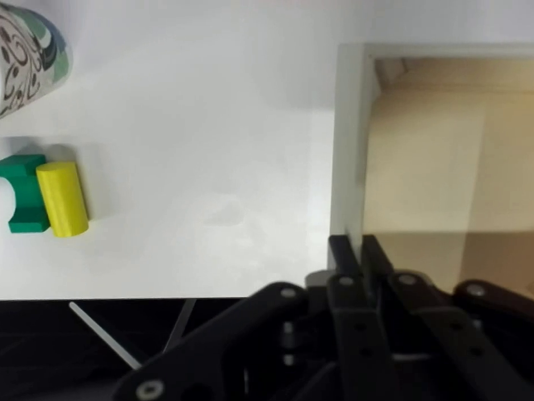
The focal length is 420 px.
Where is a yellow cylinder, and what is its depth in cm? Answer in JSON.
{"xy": [57, 175], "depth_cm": 33.8}
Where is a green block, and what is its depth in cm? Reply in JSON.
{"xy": [15, 168], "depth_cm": 33.7}
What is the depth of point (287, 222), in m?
0.379
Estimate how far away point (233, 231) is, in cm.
38.5
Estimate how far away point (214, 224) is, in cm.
38.2
